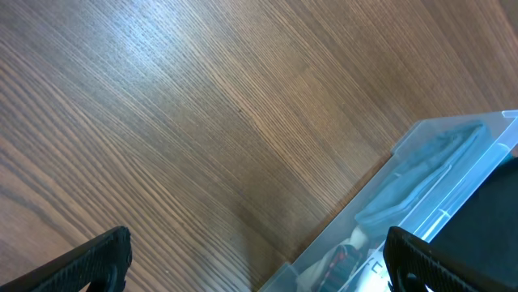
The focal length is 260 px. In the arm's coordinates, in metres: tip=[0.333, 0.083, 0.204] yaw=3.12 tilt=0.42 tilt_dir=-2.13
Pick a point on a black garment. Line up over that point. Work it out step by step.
Black garment: pixel (477, 238)
Going straight down, the gripper lands at: (217, 157)
Offset right in the image ≈ 0.250 m
Offset up in the image ≈ -0.071 m
Image right, in the arm's axes = (cos(yaw), sin(yaw)) = (cos(3.12), sin(3.12)) = (-1.000, 0.022)
Image up, in the arm's axes = (-sin(yaw), cos(yaw)) = (-0.022, -1.000)
Move = offset right × image right + offset up × image up = 0.250 × (-1.000, 0.022) + (-0.071) × (-0.022, -1.000) = (-0.248, 0.076) m
Target = tip + move = (0.333, 0.083) + (-0.248, 0.076) = (0.085, 0.159) m
Distance to move = √((-0.248)² + 0.076²) = 0.259 m
Lined up before the move (within 0.02 m)? 0.259 ≥ 0.02, so no
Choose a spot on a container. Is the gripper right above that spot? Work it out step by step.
Container: pixel (423, 215)
Going straight down, the gripper lands at: (217, 157)
Offset right in the image ≈ 0.170 m
Offset up in the image ≈ -0.036 m
Image right, in the arm's axes = (cos(yaw), sin(yaw)) = (cos(3.12), sin(3.12)) = (-1.000, 0.022)
Image up, in the arm's axes = (-sin(yaw), cos(yaw)) = (-0.022, -1.000)
Move = offset right × image right + offset up × image up = 0.170 × (-1.000, 0.022) + (-0.036) × (-0.022, -1.000) = (-0.169, 0.040) m
Target = tip + move = (0.333, 0.083) + (-0.169, 0.040) = (0.164, 0.123) m
Distance to move = √((-0.169)² + 0.040²) = 0.174 m
Lined up (within 0.02 m)? 0.174 ≥ 0.02, so no
